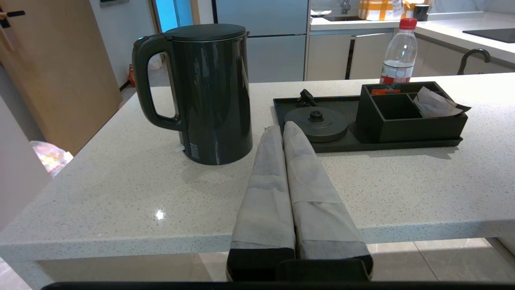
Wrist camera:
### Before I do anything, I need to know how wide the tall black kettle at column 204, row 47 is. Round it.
Approximately 7 inches.

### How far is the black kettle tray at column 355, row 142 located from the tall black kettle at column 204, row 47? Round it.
Approximately 14 inches.

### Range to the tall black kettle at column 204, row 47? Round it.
Approximately 15 inches.

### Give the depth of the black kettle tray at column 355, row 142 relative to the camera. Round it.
Approximately 21 inches.

